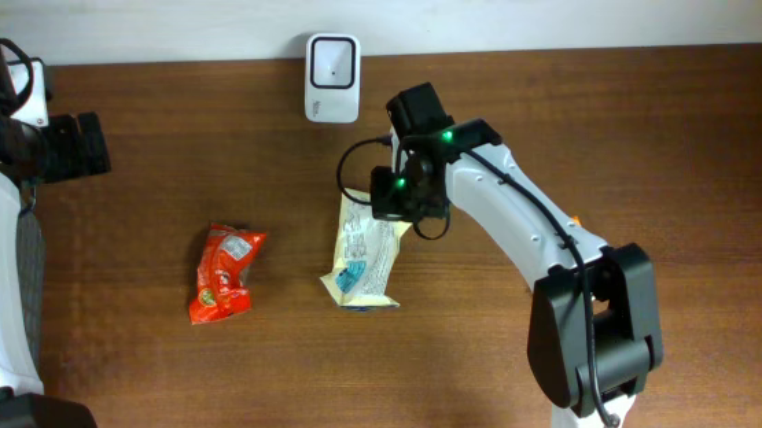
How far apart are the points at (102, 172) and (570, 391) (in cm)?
51.7
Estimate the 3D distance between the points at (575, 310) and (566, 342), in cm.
2.6
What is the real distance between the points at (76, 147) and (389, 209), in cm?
37.7
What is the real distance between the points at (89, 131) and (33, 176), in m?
0.09
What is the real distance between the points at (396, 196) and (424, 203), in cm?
4.4
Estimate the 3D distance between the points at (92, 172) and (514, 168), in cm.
44.3
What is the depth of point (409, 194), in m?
0.77
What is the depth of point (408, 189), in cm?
76.8
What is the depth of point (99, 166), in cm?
68.3
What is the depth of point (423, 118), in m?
0.71
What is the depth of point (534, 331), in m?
0.53
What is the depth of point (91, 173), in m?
0.68
